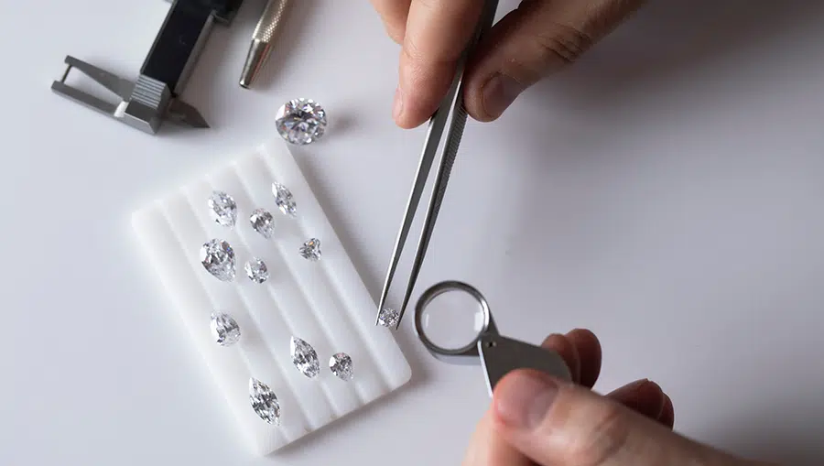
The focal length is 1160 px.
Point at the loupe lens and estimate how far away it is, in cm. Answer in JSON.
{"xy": [452, 319], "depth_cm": 32.4}
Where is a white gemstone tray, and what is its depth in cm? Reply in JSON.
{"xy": [272, 302], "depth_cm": 39.4}
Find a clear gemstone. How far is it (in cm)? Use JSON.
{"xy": [301, 121], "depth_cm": 39.9}
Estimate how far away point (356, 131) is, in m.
0.406
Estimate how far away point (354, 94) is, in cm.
40.9
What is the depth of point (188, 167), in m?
0.400
